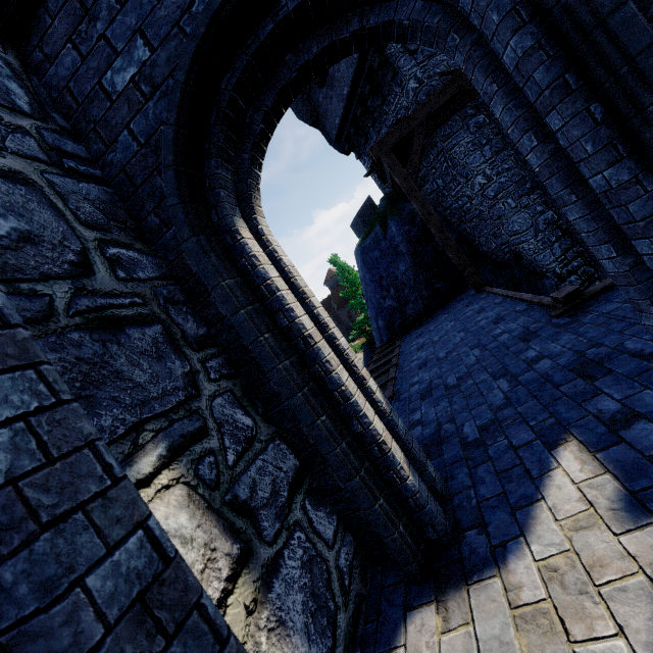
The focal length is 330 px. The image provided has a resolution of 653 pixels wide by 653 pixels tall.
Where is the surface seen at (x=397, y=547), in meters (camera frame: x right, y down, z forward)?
(0.41, 1.29, 1.91)

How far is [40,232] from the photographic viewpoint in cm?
164

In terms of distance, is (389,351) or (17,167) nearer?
(17,167)

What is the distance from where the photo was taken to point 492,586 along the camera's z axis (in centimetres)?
164

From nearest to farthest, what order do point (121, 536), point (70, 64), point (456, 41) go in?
point (121, 536)
point (456, 41)
point (70, 64)

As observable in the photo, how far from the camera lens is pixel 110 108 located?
2242 millimetres

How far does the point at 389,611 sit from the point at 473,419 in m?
1.85

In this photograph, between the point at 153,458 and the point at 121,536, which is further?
the point at 153,458

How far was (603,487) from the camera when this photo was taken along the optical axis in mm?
1748

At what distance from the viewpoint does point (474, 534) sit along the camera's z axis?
78.4 inches

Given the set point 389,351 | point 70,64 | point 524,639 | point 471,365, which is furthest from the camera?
point 389,351

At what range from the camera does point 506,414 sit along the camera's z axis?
293 cm

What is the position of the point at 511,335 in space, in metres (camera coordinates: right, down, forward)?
(2.62, 0.12, 4.62)

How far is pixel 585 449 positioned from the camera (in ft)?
6.71

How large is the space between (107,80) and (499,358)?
4.65m

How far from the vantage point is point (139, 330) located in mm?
1798

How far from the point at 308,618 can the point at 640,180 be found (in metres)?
2.66

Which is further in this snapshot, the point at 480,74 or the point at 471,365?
the point at 471,365

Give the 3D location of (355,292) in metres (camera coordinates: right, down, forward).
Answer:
(2.06, -2.42, 23.12)

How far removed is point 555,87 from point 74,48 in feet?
9.84

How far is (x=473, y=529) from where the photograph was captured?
203cm

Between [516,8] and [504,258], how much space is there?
431 inches

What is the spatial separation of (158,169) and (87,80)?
32.0 inches
